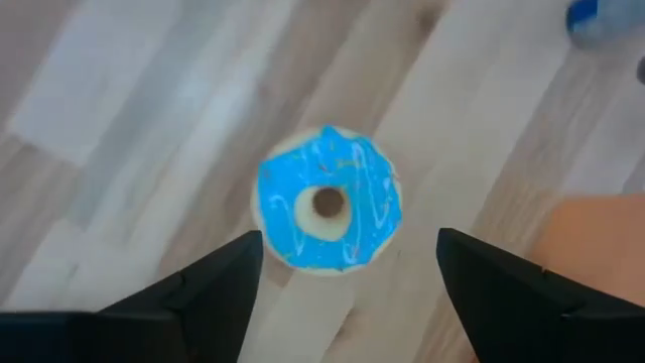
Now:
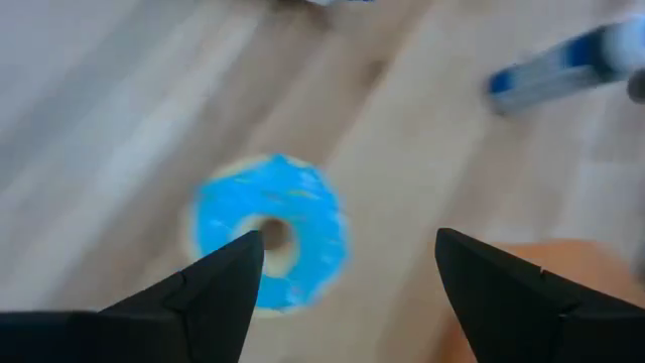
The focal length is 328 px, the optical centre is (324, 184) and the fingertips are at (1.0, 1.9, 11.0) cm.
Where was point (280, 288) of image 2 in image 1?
[338, 251]
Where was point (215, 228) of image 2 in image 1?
[275, 202]
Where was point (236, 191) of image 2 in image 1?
[290, 167]
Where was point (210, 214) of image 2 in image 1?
[269, 190]
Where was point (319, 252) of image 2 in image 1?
[372, 217]
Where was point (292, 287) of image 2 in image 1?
[350, 250]
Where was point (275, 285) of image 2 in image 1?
[334, 248]
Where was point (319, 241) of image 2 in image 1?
[372, 207]
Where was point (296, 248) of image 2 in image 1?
[350, 215]
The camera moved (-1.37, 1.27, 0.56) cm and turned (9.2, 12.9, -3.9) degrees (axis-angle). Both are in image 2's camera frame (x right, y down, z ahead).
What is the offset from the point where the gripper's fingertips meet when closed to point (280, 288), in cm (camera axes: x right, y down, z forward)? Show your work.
In image 1: (338, 251)
Lens distortion: small
With the camera's turn undone = (338, 251) rotated by (-9.2, -12.9, 3.9) degrees = (255, 308)
Shift in x = 255 - 280 = -25 px
Pixels from centre = 255 - 324 = -69 px
Depth = (focal length · move right - pixels from centre · move ahead) / shift = (328 · (-1.37) - (-69) · 0.56) / (-25) = (-449.36 - (-38.64)) / (-25) = -410.72 / (-25) = 16.4 cm
Right of the camera = (x - centre x) · depth / focal length = (280 - 324) · 16.4 / 328 = -2.2 cm
Down from the camera = (y - centre y) · depth / focal length = (288 - 184) · 16.4 / 328 = 5.2 cm
Offset = (right, down, depth) - fingertips = (-2.2, 5.2, 16.4) - (1.0, 1.9, 11.0) = (-3.2, 3.3, 5.4) cm
Between the fingers? no
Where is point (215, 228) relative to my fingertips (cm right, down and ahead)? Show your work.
In image 1: (275, 202)
Lens distortion: small
With the camera's turn undone = (275, 202) rotated by (-9.2, -12.9, 3.9) degrees = (190, 252)
Shift in x = 190 - 215 = -25 px
Pixels from centre = 190 - 324 = -134 px
Depth = (focal length · move right - pixels from centre · move ahead) / shift = (328 · (-1.37) - (-134) · 0.56) / (-25) = (-449.36 - (-75.04)) / (-25) = -374.32 / (-25) = 15.0 cm
Right of the camera = (x - centre x) · depth / focal length = (215 - 324) · 15.0 / 328 = -5.0 cm
Down from the camera = (y - centre y) · depth / focal length = (228 - 184) · 15.0 / 328 = 2.0 cm
Offset = (right, down, depth) - fingertips = (-5.0, 2.0, 15.0) - (1.0, 1.9, 11.0) = (-6.0, 0.1, 4.0) cm
Between the fingers? no
